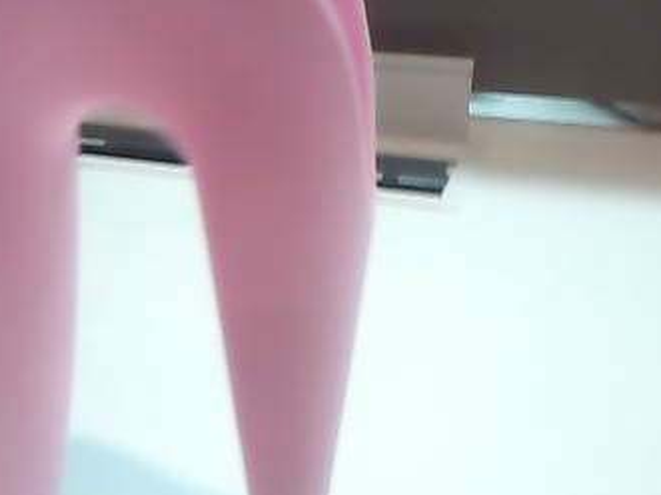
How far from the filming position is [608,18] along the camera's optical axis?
585 millimetres

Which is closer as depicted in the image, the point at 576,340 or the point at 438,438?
the point at 438,438

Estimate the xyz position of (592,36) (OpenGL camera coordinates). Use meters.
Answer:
(0.167, 0.135, -0.593)

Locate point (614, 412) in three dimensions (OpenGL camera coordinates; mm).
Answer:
(109, -63, -355)

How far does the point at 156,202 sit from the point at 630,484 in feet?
1.022

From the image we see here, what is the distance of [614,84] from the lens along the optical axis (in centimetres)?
60.7

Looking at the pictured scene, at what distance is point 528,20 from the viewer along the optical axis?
0.597 m

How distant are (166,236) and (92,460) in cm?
18.3

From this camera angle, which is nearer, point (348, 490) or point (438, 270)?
point (348, 490)

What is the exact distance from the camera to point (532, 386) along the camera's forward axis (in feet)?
1.213

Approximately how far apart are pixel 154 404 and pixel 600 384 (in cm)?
17.8

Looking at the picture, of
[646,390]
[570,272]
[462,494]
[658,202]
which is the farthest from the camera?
[658,202]

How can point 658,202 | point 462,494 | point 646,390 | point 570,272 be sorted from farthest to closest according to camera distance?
point 658,202
point 570,272
point 646,390
point 462,494

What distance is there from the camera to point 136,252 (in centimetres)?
47.3

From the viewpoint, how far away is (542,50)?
1.986ft

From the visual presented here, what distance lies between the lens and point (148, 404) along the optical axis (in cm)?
35.7

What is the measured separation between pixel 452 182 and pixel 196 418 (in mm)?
261

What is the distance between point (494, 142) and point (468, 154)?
0.028m

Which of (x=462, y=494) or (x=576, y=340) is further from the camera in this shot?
(x=576, y=340)

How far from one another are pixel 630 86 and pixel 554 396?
1.019 ft

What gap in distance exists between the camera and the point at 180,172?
56.9 centimetres

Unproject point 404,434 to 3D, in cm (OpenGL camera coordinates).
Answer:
(2.8, -7.0, -34.2)

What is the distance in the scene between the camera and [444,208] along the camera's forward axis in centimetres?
52.1
